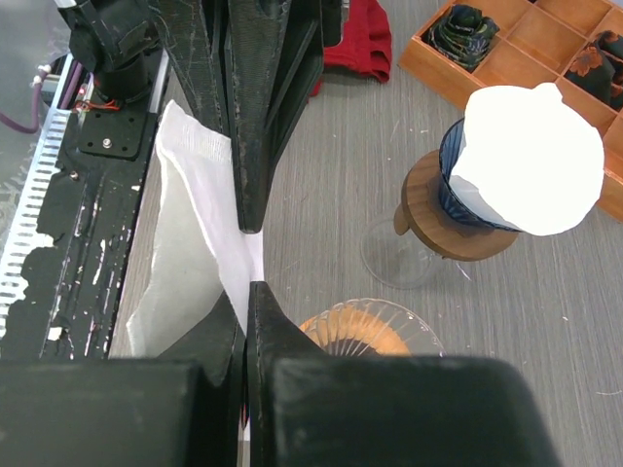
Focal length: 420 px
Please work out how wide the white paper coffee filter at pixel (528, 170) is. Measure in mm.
93 mm
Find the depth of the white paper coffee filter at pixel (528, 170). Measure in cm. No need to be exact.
27 cm
